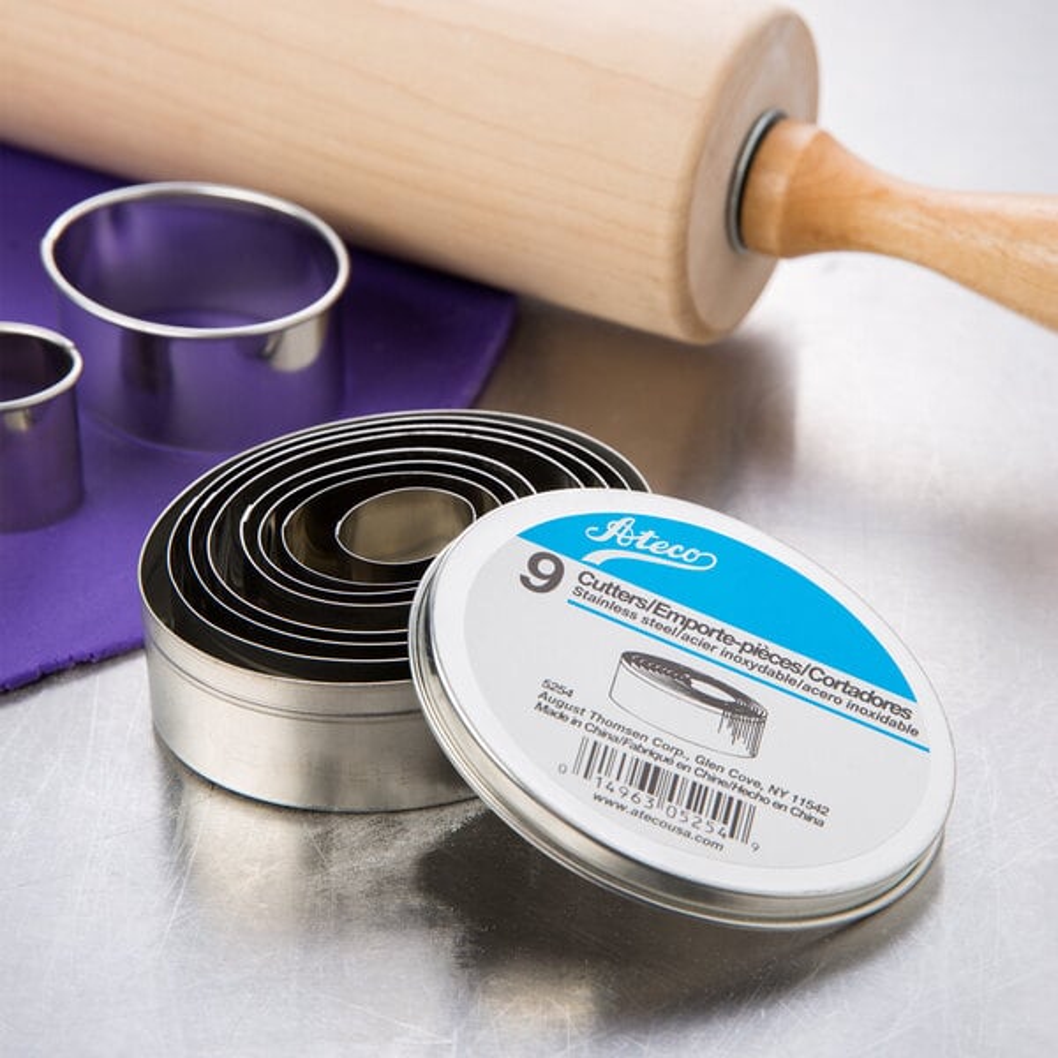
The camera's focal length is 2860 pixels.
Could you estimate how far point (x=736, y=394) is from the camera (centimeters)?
73.1 cm

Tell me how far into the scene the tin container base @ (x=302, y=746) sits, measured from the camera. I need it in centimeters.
57.4 cm

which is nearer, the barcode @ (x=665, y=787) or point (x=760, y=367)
the barcode @ (x=665, y=787)

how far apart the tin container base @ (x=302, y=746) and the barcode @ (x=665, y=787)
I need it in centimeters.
7.6 cm

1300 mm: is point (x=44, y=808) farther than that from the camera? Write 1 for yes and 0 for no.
0

